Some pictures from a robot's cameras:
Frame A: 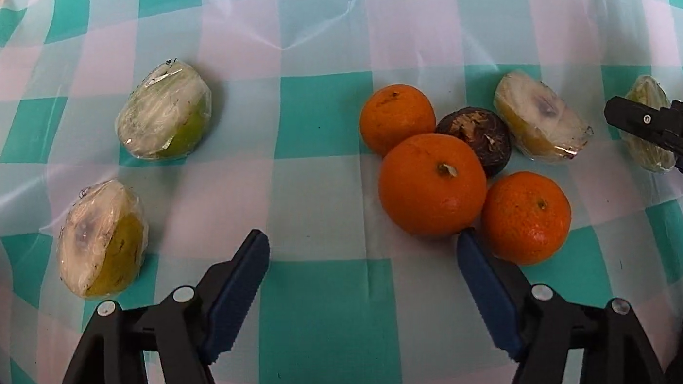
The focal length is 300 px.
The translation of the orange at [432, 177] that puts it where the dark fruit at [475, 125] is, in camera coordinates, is 3 centimetres to the right, 2 centimetres up and 3 centimetres forward.
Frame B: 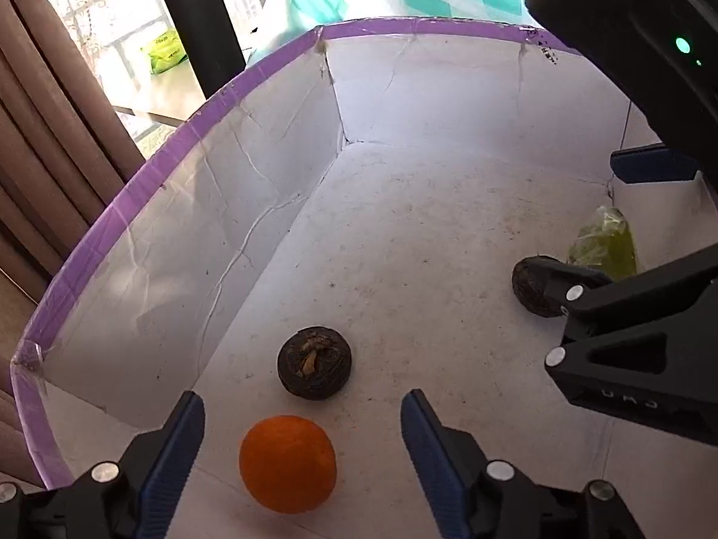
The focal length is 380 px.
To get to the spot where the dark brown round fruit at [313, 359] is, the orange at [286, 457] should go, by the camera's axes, 1 centimetre to the right, 4 centimetres up and 4 centimetres forward.
